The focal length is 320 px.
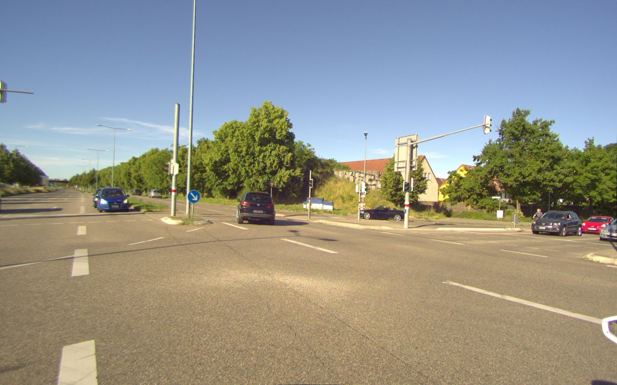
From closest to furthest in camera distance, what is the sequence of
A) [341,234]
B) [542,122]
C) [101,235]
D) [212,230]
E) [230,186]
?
[101,235] → [212,230] → [341,234] → [542,122] → [230,186]

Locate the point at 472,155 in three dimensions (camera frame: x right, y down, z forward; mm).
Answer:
(20715, -4928, 40649)

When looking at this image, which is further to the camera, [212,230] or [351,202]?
[351,202]

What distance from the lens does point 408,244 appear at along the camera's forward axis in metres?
11.5

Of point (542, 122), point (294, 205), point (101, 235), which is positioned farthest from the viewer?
point (542, 122)

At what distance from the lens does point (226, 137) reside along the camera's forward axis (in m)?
46.1

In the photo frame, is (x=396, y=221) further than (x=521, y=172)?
No

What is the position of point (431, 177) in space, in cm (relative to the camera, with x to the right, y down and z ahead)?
(2513, -341, 6591)

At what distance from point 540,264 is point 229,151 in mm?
36143

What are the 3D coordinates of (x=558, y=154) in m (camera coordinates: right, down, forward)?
(29.65, -4.64, 37.96)

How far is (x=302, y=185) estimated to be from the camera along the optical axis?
4287 centimetres

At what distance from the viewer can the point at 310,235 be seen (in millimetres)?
12162

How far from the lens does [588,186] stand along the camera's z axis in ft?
146

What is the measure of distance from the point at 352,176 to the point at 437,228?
22.5 m

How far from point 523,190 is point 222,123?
4254 centimetres

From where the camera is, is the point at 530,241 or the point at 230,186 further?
the point at 230,186

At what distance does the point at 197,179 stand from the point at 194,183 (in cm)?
816

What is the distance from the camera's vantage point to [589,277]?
724 cm

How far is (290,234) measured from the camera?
1233 centimetres

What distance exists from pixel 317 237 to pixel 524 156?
37691 mm

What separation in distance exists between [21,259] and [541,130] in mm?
46154

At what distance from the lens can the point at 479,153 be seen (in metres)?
41.1

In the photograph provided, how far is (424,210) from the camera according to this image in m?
37.3
